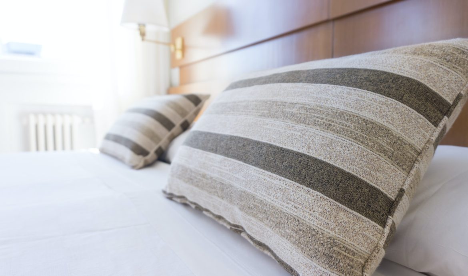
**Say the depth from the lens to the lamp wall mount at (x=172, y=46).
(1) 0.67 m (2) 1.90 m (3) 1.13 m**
2

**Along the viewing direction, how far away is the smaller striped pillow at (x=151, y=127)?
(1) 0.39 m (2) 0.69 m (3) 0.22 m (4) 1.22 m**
4

